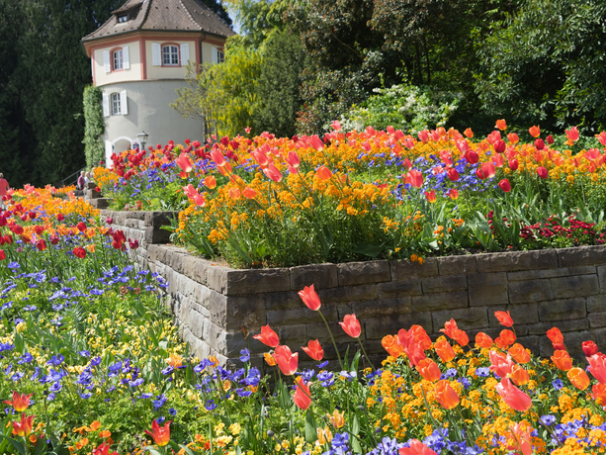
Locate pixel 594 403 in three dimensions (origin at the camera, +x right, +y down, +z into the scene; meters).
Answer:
(1.19, 0.72, 2.19)

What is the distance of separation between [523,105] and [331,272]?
34.5 ft

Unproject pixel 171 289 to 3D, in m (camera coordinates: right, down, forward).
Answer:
(-1.13, 0.53, 4.48)

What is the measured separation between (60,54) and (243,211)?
3190 cm

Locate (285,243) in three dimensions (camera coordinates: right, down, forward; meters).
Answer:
(-0.12, 0.11, 3.47)

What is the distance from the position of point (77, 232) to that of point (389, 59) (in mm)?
11436

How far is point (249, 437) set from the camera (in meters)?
2.37

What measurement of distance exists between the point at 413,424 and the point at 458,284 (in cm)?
141

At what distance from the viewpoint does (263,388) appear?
3.42 metres

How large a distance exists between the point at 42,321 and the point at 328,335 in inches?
93.1

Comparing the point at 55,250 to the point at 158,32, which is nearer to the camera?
the point at 55,250

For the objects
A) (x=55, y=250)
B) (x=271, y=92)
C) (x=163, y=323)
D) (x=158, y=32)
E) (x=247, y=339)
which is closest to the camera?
(x=247, y=339)

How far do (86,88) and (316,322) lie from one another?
2879 cm

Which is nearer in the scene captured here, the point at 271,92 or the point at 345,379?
the point at 345,379

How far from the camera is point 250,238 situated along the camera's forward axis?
360cm

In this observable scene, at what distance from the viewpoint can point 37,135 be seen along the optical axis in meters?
30.6

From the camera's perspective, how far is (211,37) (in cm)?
2725

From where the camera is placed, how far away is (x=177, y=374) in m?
3.22

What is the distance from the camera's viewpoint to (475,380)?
112 inches

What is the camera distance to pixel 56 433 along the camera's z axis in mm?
2508

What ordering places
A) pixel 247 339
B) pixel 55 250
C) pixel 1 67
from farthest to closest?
pixel 1 67 > pixel 55 250 > pixel 247 339

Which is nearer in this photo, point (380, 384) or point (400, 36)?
point (380, 384)

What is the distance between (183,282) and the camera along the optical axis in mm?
4137
